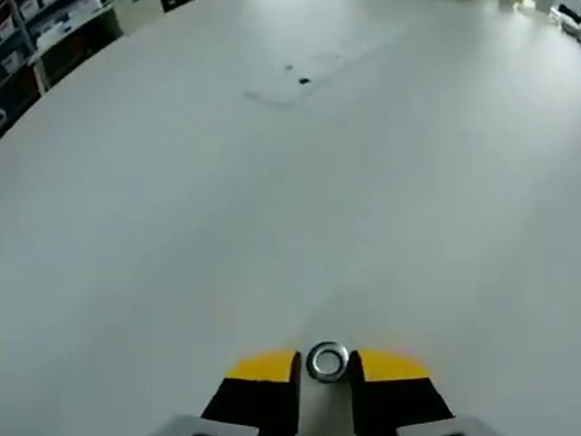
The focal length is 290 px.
Is the spot at 387,165 out past 12 cm from the camera? True or false?
True.
Between the white table at 384,163 and the small metal washer at 325,365, which is at greater depth?
white table
How far is the spot at 356,126 from me, looking through this camera, in centimetres?
20.3
